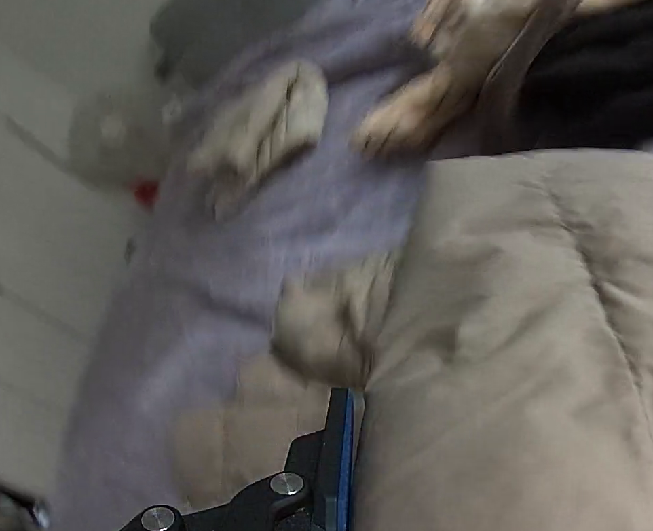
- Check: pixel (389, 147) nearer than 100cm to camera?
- yes
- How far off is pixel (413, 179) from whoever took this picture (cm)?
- 46.6cm or so.
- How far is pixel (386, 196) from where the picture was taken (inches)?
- Approximately 19.2in.
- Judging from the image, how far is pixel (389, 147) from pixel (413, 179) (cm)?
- Around 6.8cm.
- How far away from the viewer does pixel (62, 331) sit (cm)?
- About 147.4cm.
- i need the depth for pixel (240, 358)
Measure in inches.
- Close to 20.9in.
